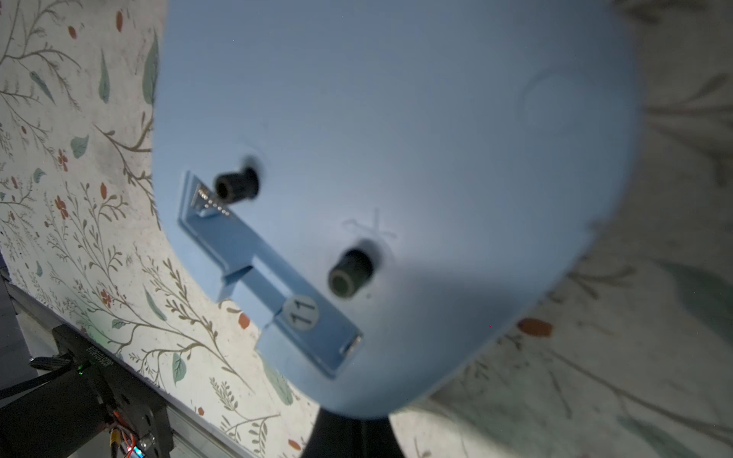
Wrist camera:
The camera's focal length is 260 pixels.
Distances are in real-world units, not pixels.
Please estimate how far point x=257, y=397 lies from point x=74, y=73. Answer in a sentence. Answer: The actual distance between point x=257, y=397 and point x=74, y=73 is close to 21.4 cm.
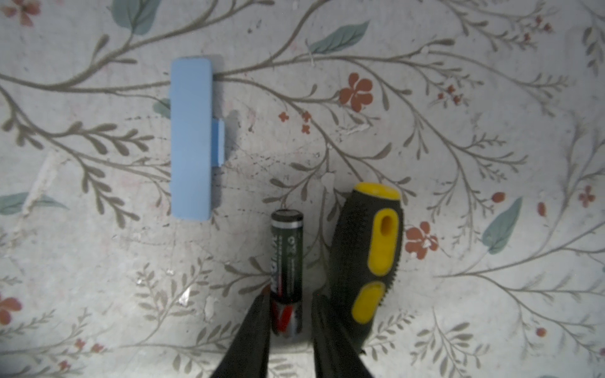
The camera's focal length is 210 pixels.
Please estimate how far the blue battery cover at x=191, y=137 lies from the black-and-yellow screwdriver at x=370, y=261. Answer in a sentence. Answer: The actual distance between the blue battery cover at x=191, y=137 and the black-and-yellow screwdriver at x=370, y=261 is close to 8.1 cm.
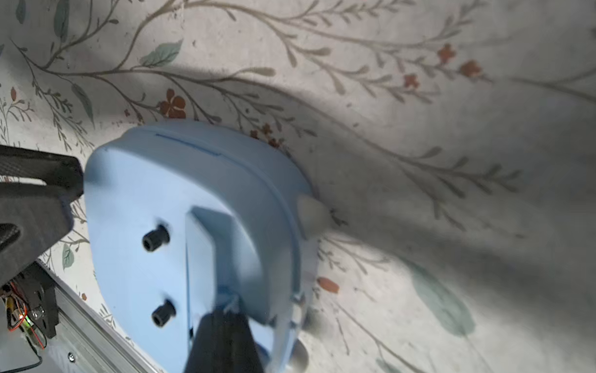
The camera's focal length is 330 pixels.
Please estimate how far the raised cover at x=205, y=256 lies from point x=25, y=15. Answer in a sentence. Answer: The actual distance between the raised cover at x=205, y=256 and point x=25, y=15 is close to 19.5 cm.
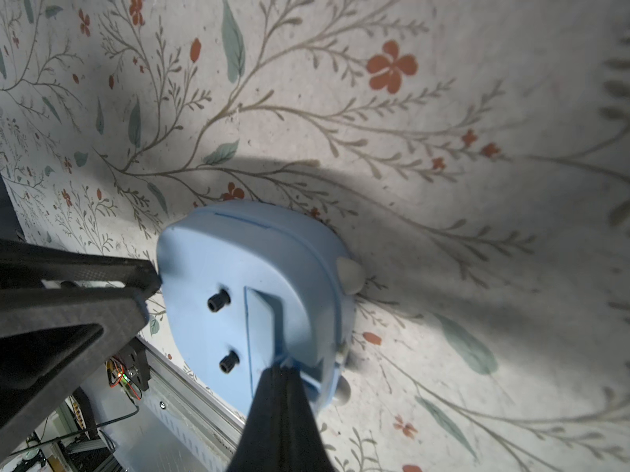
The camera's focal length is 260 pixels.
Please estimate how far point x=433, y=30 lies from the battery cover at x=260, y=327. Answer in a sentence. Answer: The actual distance between point x=433, y=30 and the battery cover at x=260, y=327 is close to 10.5 cm.
